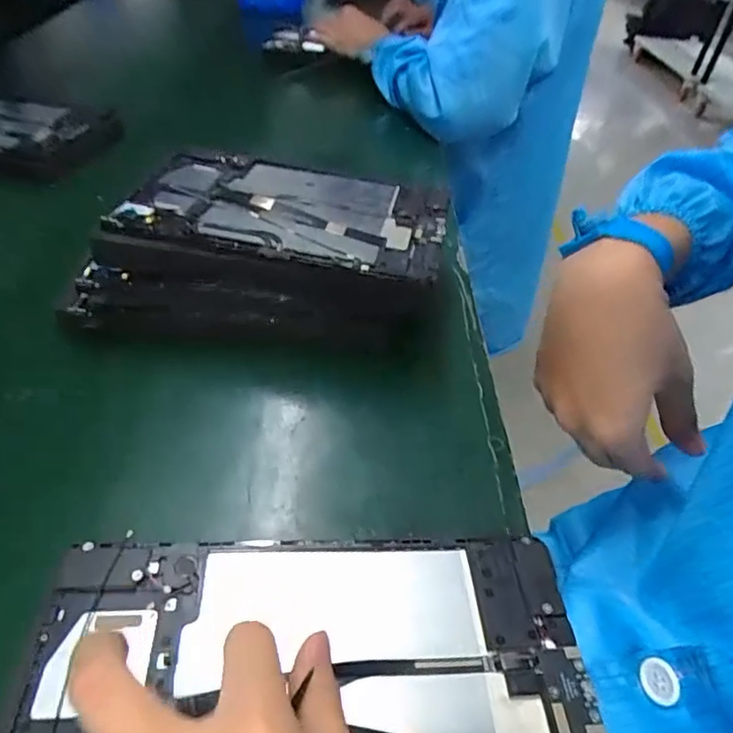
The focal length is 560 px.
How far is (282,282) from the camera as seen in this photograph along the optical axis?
1.283 feet

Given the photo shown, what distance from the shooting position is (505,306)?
1088 mm

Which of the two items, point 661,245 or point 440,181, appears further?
point 440,181

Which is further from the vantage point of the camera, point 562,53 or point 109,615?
point 562,53

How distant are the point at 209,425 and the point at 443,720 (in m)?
0.22

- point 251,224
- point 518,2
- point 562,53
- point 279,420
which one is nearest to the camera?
point 279,420

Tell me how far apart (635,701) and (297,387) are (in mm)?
266

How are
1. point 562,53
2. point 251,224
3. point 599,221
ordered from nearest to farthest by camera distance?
1. point 599,221
2. point 251,224
3. point 562,53

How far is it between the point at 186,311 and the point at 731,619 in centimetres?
36.0

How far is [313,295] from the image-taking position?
0.40 meters

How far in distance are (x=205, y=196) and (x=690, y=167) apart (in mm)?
338

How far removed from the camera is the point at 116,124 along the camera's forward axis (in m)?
0.60

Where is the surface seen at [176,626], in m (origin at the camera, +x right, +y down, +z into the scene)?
(-0.086, 0.117, 0.250)

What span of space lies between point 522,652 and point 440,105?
628 mm

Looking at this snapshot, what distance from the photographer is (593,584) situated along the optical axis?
332 millimetres

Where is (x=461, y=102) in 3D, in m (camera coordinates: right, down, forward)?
(0.118, -0.327, 0.688)

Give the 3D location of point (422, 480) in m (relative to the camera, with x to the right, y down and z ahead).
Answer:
(0.036, 0.073, 0.356)

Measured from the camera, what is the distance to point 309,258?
1.261ft

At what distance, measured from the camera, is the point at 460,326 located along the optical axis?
0.45 m

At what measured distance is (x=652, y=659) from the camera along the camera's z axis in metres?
0.27

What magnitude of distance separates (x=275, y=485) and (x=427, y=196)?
64.4 centimetres

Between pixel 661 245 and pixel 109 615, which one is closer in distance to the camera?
pixel 109 615

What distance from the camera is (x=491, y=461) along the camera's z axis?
0.37 meters
